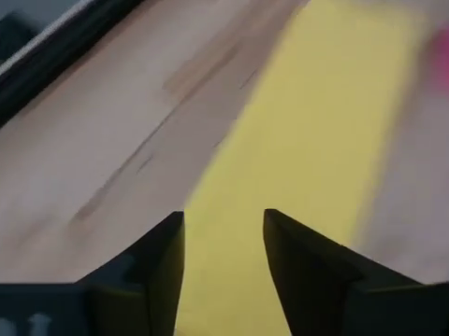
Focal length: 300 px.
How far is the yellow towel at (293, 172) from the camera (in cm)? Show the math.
Actual size ≈ 10.7 cm
Edges: (229, 136), (359, 209)
Size in the image = √((359 - 229)² + (209 - 136)²) = 149 px
Depth = focal length · actual size / size in the image = 300 · 10.7 / 149 = 21.5 cm
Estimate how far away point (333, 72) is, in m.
0.253
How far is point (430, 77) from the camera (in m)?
0.252
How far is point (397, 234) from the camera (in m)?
0.207
